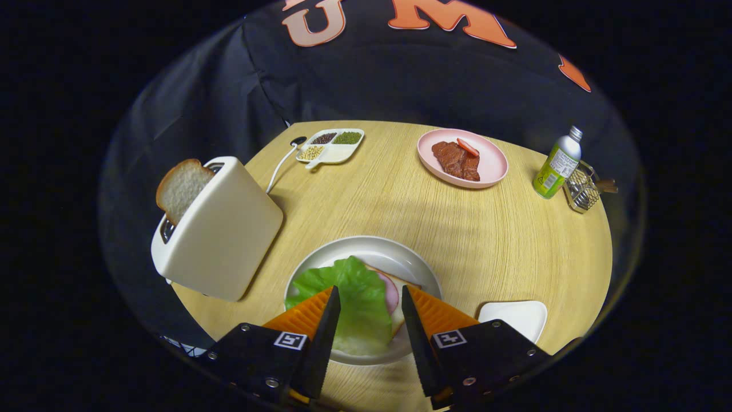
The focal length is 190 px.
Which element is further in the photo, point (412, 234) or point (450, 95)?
point (450, 95)

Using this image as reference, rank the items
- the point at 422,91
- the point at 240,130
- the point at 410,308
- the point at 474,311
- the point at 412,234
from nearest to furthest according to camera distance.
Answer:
the point at 410,308
the point at 474,311
the point at 412,234
the point at 422,91
the point at 240,130

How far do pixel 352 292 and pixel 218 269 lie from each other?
0.610 ft

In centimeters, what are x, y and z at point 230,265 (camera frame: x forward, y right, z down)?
(19.9, -19.7, 8.3)

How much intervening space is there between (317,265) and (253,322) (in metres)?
0.17

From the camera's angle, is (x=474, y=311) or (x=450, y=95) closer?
(x=474, y=311)

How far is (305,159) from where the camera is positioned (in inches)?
15.66

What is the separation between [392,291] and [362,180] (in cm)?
23.8

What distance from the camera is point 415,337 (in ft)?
0.26

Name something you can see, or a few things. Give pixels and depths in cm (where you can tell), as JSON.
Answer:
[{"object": "small white tray", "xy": [517, 317]}, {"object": "white plate", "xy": [400, 257], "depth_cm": 23.9}, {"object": "toaster", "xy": [220, 229], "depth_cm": 17.8}, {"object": "bottom bread", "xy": [400, 313]}]

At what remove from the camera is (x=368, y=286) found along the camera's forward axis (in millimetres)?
207

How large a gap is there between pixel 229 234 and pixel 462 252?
1.070 feet

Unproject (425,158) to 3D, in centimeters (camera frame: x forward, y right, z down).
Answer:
(36.2, 11.1, -13.1)

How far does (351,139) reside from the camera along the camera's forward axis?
1.410ft

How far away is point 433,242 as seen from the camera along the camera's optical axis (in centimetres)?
26.1

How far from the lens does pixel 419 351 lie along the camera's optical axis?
6.6cm

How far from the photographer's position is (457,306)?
0.20 metres

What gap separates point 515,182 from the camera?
12.05 inches
